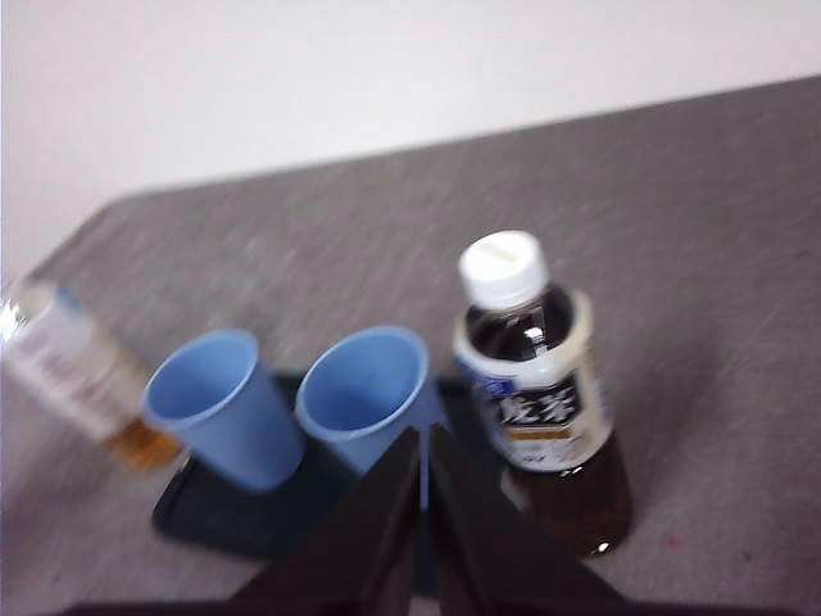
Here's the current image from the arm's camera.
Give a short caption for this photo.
Two cups between two drink bottles
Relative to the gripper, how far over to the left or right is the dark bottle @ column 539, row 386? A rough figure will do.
Right by 2 inches.
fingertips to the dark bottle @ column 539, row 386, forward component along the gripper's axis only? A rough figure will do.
4 inches.
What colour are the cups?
Light blue
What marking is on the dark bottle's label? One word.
Writing
